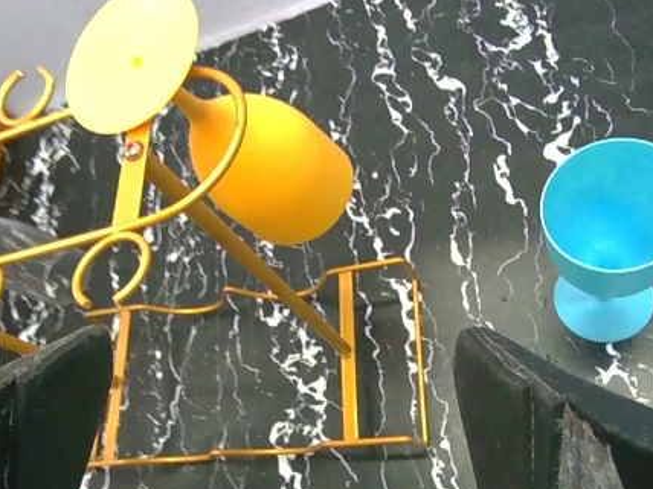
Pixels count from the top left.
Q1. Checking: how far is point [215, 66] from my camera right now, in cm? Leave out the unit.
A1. 75.4

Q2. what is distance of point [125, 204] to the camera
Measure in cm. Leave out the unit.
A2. 24.1

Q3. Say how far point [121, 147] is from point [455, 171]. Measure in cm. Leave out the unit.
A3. 42.5

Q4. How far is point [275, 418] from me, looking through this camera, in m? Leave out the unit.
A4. 0.536

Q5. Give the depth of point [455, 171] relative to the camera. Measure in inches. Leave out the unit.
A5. 22.6

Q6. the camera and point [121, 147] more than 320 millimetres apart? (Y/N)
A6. Y.

